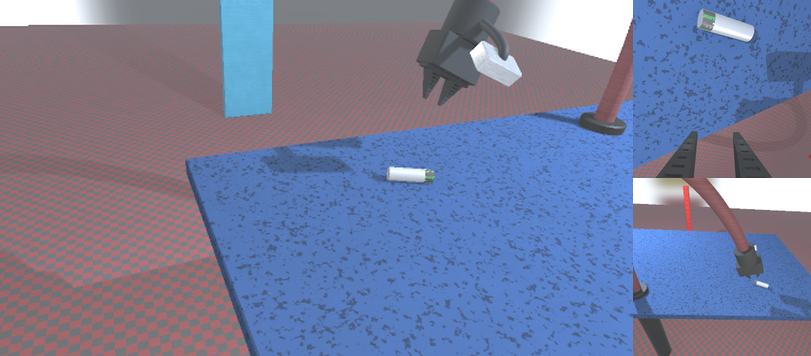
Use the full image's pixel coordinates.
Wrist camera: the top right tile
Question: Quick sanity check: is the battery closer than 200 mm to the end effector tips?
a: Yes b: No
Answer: a

